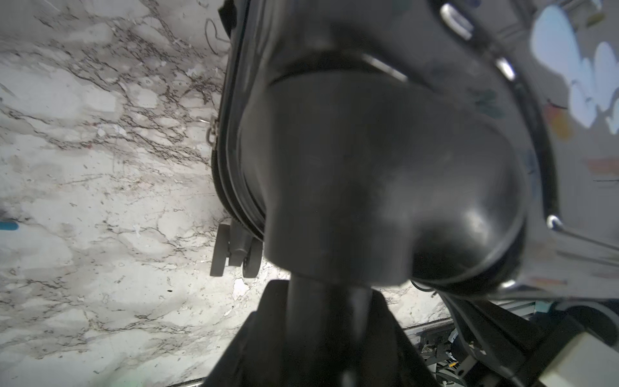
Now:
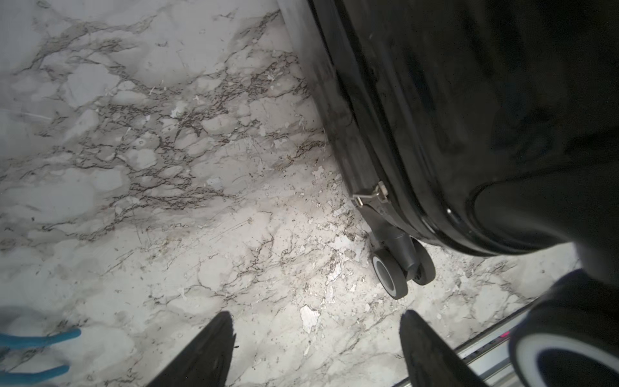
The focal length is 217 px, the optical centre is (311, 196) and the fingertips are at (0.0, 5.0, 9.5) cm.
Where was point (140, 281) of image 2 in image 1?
[99, 204]
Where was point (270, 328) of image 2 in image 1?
[205, 285]
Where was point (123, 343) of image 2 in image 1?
[61, 252]
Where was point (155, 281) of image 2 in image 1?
[115, 210]
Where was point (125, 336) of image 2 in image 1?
[65, 247]
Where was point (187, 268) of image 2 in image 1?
[150, 211]
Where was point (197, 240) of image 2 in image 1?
[169, 191]
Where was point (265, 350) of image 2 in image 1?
[193, 301]
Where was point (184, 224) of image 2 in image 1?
[162, 173]
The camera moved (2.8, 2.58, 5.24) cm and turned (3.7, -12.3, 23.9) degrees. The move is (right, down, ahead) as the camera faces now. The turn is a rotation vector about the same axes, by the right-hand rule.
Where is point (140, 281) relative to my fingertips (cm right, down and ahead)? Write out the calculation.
Same point in image 1: (99, 204)
Lens distortion: small
With the camera's turn undone = (99, 204) rotated by (-3.7, 12.3, -23.9) degrees = (192, 280)
Parallax in x = 192 − 140 = 52 px
Pixels from centre = 192 − 311 = -119 px
Depth = (focal length × move right − pixels from centre × move ahead) ÷ parallax = (217 × 2.8 − (-119) × 5.24) ÷ 52 = (607.6 − (-623.56)) ÷ 52 = 1231.16 ÷ 52 = 23.7 cm
Right of the camera ≈ -18.8 cm
Down from the camera ≈ 8.7 cm
Offset = (right, down, depth) − fingertips = (-18.8, 8.7, 23.7) − (0.0, 5.0, 9.5) = (-18.8, 3.7, 14.2) cm
Between the fingers? no
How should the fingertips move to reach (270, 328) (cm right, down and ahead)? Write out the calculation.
Same point in image 1: (205, 285)
Lens distortion: small, but non-square pixels can throw off triangulation
Depth by eye ≈ 25.6 cm
Right of the camera ≈ -4.9 cm
Down from the camera ≈ 14.5 cm
Offset = (right, down, depth) − fingertips = (-4.9, 14.5, 25.6) − (0.0, 5.0, 9.5) = (-4.9, 9.5, 16.1) cm
Between the fingers? no
